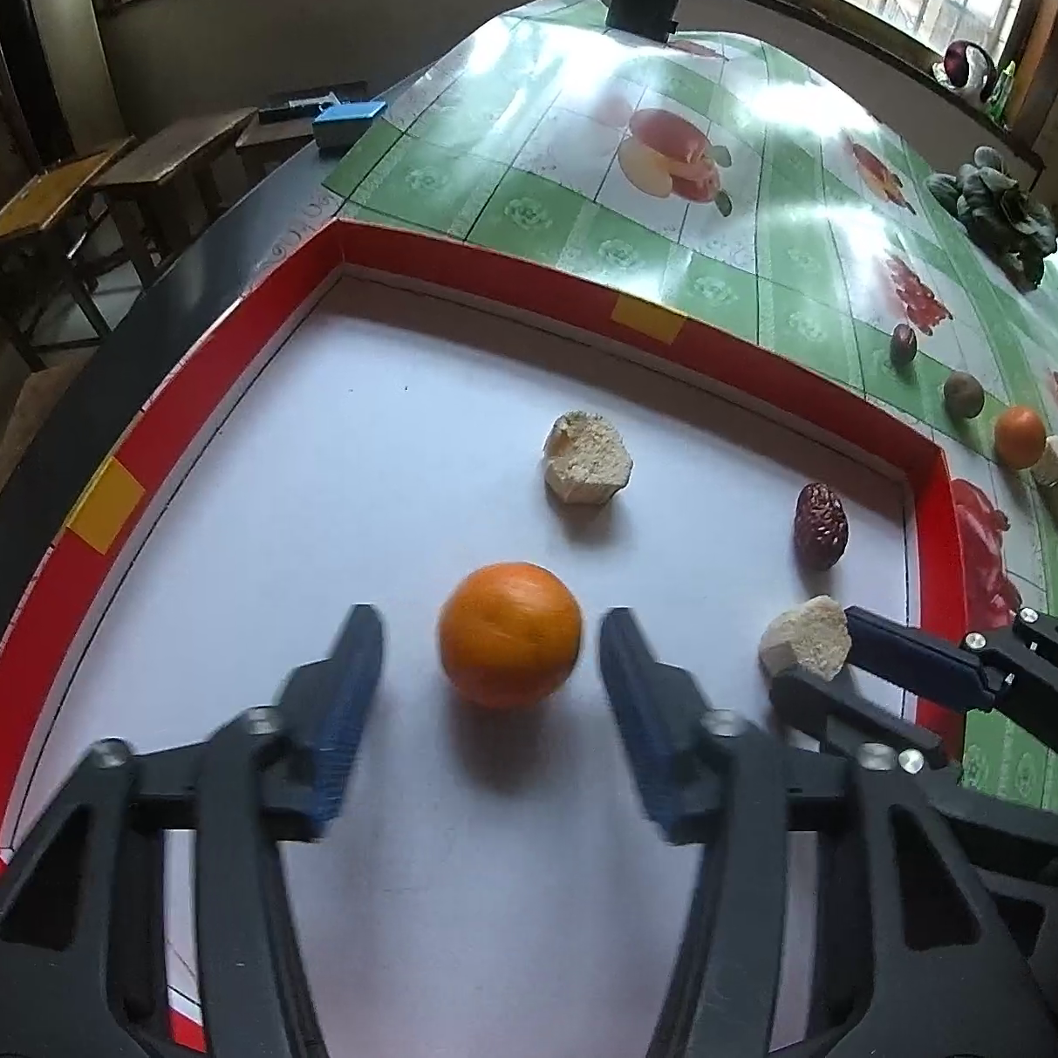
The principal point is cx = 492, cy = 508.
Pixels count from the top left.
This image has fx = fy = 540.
x, y, z in cm of the pale chunk relative to the camera (x forward, y left, z up)? Answer: (15.2, -2.8, 0.7)
Where would the wrinkled date be in the camera's coordinate system (x forward, y left, z up)? Give x, y, z in cm. Answer: (15.0, -10.7, -1.1)
